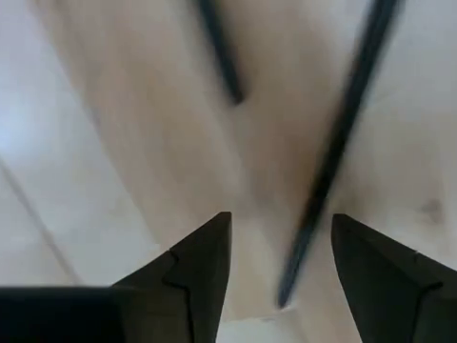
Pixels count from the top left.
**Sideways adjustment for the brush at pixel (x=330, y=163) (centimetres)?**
right: 1.5

